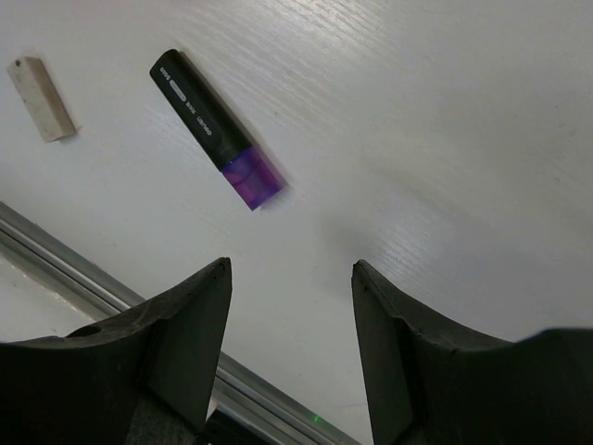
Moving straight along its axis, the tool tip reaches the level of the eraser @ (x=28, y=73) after 0.146 metres.
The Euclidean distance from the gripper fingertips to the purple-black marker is 0.103 metres.
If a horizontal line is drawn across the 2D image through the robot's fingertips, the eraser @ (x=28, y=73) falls above it.
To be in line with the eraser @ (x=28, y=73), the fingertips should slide 0.180 metres left.
